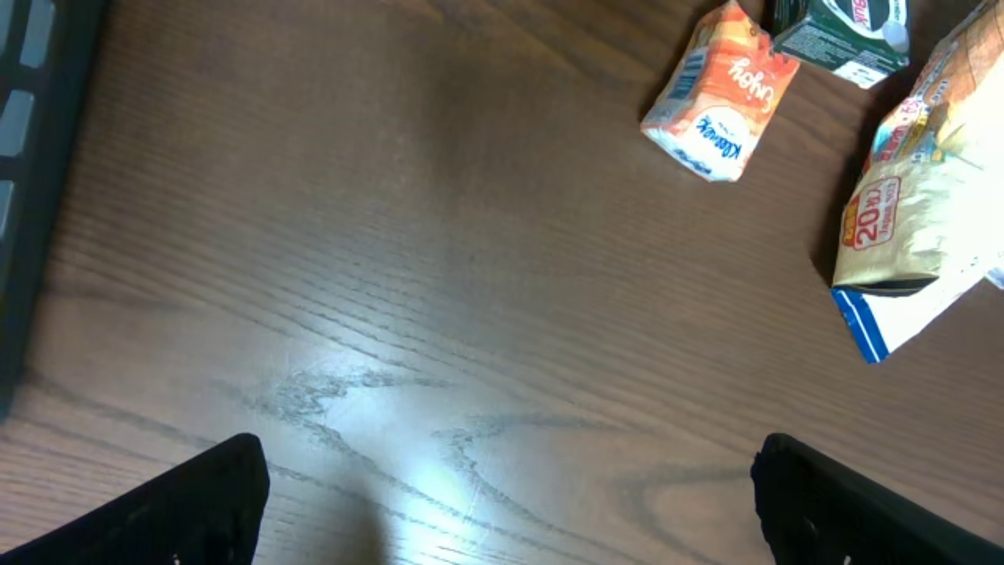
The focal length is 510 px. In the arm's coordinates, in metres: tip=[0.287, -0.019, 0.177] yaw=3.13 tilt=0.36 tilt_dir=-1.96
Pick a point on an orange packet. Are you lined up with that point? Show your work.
Orange packet: at (706, 120)
Going straight down, the gripper lands at: (456, 304)
Gap right in the image ≈ 0.118 m
Gap up in the image ≈ 0.095 m
Image right, in the arm's axes = (cos(yaw), sin(yaw)) = (cos(3.13), sin(3.13)) = (-1.000, 0.012)
Image up, in the arm's axes = (-sin(yaw), cos(yaw)) = (-0.012, -1.000)
Move = gap right × image right + gap up × image up = 0.118 × (-1.000, 0.012) + 0.095 × (-0.012, -1.000) = (-0.119, -0.094) m
Goal = tip + move = (0.287, -0.019) + (-0.119, -0.094) = (0.168, -0.113) m
Length of the move = √((-0.119)² + (-0.094)²) = 0.152 m
Lined up (within 0.02 m)? 0.152 ≥ 0.02, so no
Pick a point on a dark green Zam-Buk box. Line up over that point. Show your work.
Dark green Zam-Buk box: at (844, 36)
Going straight down, the gripper lands at: (456, 304)
Gap right in the image ≈ 0.179 m
Gap up in the image ≈ 0.134 m
Image right, in the arm's axes = (cos(yaw), sin(yaw)) = (cos(3.13), sin(3.13)) = (-1.000, 0.012)
Image up, in the arm's axes = (-sin(yaw), cos(yaw)) = (-0.012, -1.000)
Move = gap right × image right + gap up × image up = 0.179 × (-1.000, 0.012) + 0.134 × (-0.012, -1.000) = (-0.181, -0.132) m
Goal = tip + move = (0.287, -0.019) + (-0.181, -0.132) = (0.106, -0.151) m
Length of the move = √((-0.181)² + (-0.132)²) = 0.224 m
Lined up already (within 0.02 m)? 0.224 ≥ 0.02, so no
